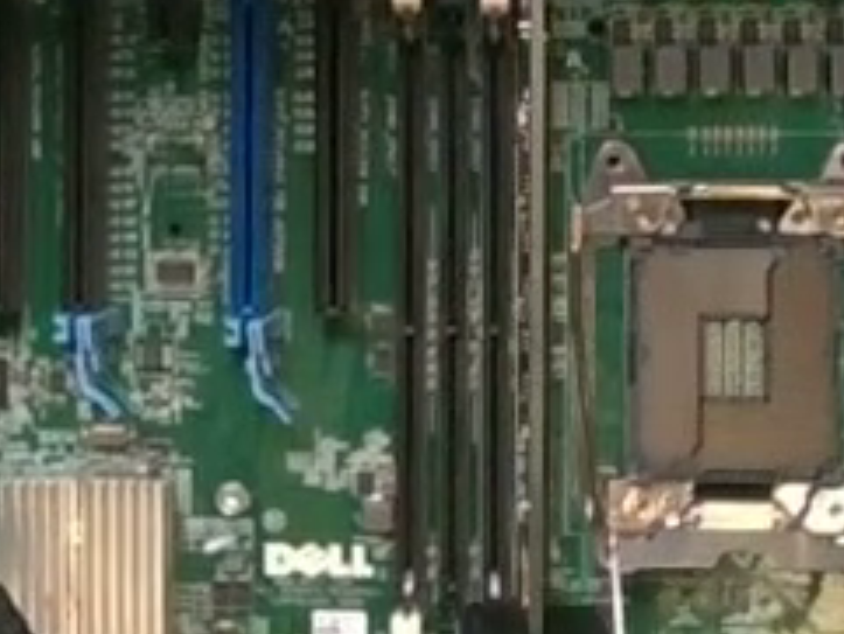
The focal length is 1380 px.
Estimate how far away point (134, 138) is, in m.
0.340
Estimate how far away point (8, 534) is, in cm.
32.9
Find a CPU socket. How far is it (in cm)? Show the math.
Location: (744, 457)
Opposite edges: (733, 183), (733, 551)
Size in pixels = 551 - 183 = 368 px
Actual size ~ 8.6 cm
Distance from the camera = focal length * actual size / size in pixels = 1380 * 8.6 / 368 = 32.2 cm
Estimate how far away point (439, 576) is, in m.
0.331
